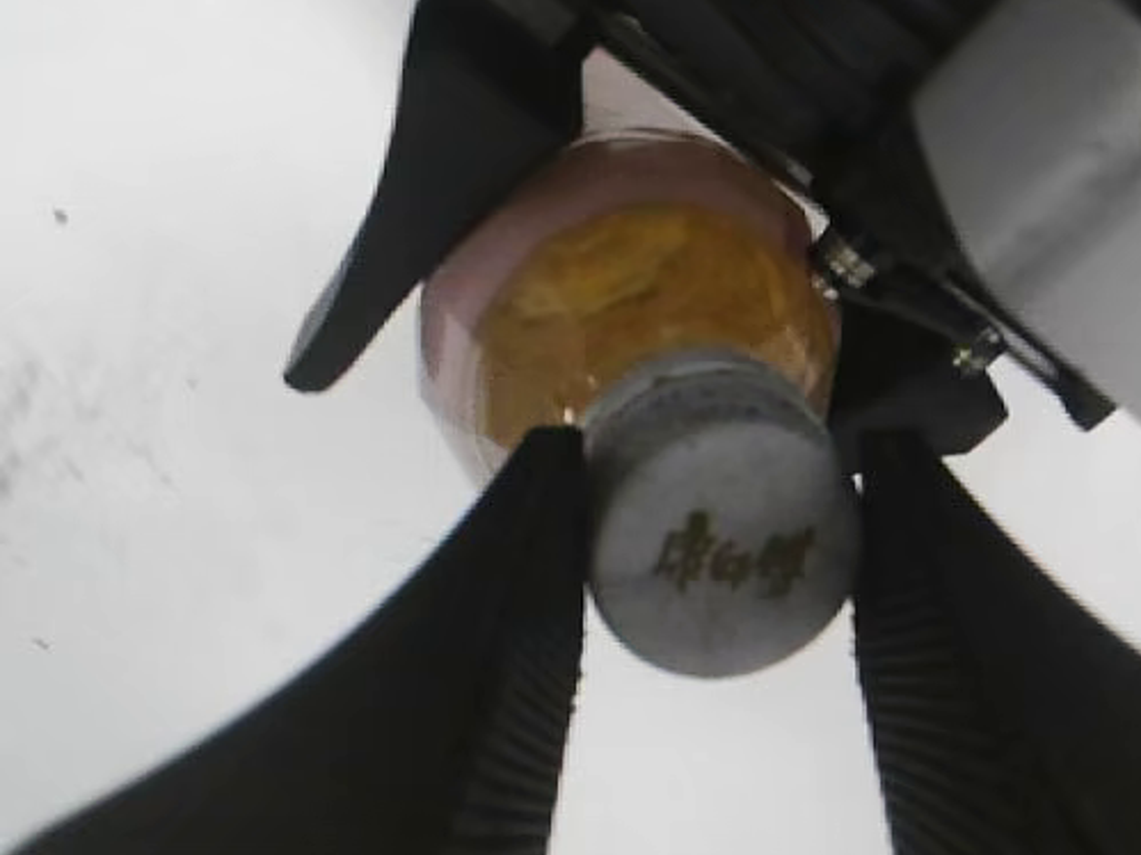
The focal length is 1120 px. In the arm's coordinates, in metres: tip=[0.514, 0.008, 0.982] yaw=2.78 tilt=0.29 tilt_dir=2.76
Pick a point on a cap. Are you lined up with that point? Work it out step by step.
Cap: at (721, 542)
Going straight down, the gripper lands at: (726, 518)
Offset right in the picture ≈ -0.003 m
Offset up in the picture ≈ 0.001 m
Picture right, in the arm's axes = (cos(yaw), sin(yaw)) = (cos(2.78), sin(2.78)) = (-0.935, 0.354)
Picture up, in the arm's axes = (-sin(yaw), cos(yaw)) = (-0.354, -0.935)
Move = offset right * picture right + offset up * picture up = -0.003 * (-0.935, 0.354) + 0.001 * (-0.354, -0.935) = (0.002, -0.002) m
Target = tip + move = (0.514, 0.008) + (0.002, -0.002) = (0.516, 0.006) m
Length of the move = sqrt(0.002^2 + (-0.002)^2) = 0.003 m
Lined up (within 0.02 m)? 0.003 < 0.02, so yes
